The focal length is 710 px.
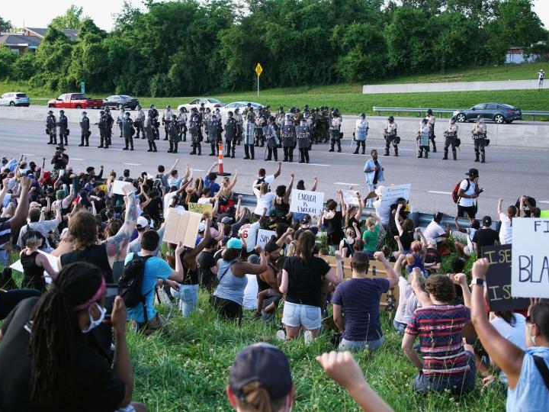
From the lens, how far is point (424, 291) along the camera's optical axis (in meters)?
6.19

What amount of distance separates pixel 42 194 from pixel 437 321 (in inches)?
458

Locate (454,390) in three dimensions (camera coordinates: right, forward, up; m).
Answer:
(1.46, 5.80, -1.49)

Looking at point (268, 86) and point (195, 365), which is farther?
point (268, 86)

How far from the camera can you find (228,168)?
24878 millimetres

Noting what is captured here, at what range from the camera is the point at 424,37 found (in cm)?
6332

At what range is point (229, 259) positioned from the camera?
8225 mm

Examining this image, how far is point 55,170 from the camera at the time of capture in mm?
18015

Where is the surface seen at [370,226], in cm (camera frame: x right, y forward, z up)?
(168, 1247, -35)

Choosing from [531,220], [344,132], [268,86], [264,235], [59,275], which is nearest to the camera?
[59,275]

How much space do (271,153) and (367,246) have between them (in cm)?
1491

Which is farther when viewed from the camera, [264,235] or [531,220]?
[264,235]

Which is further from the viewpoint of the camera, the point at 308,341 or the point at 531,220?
the point at 308,341

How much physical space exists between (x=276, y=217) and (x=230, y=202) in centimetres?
186

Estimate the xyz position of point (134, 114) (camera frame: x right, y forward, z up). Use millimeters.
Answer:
(-8801, 44580, 5779)

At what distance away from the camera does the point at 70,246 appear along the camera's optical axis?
19.6 ft

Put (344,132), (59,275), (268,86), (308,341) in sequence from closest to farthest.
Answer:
(59,275) → (308,341) → (344,132) → (268,86)

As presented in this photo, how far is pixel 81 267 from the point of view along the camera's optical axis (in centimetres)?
345

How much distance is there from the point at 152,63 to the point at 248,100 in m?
22.3

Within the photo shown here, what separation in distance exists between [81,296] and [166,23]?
232ft

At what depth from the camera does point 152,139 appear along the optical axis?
3006 cm

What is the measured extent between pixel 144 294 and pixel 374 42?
203ft

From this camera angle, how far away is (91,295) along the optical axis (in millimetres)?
3403
